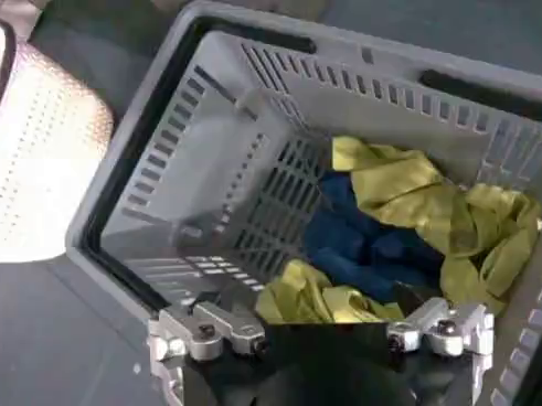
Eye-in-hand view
<question>What's the spatial distance between the spot at (178, 292) and the basket at (168, 188)?
A: 24 millimetres
B: 73 millimetres
C: 42 millimetres
D: 127 millimetres</question>
<answer>D</answer>
<question>Looking at this photo, what's the depth of the basket at (168, 188)?
A: 946 millimetres
B: 437 millimetres
C: 202 millimetres</question>
<answer>B</answer>
<question>Depth check: is the spot at (178, 292) in front of the spot at (283, 115) from the camera's point of view?
A: Yes
B: No</question>
<answer>A</answer>
<question>Does the gap between the lens and the spot at (195, 211) exceed 360 millimetres?
A: Yes
B: No</question>
<answer>A</answer>
<question>What's the distance from my viewpoint to the spot at (405, 276)?
A: 262 millimetres
B: 383 millimetres
C: 814 millimetres
D: 558 millimetres</question>
<answer>B</answer>
<question>Give the depth of the spot at (469, 187) relative to the camera.
A: 807 millimetres
B: 1750 millimetres
C: 373 millimetres</question>
<answer>C</answer>
<question>The spot at (405, 276) and the spot at (200, 127): distance?
A: 871 millimetres
B: 165 millimetres
C: 501 millimetres
D: 288 millimetres</question>
<answer>D</answer>
<question>How far is the spot at (200, 127) from me, looking through this camera?
A: 436 millimetres
B: 683 millimetres</question>
<answer>A</answer>
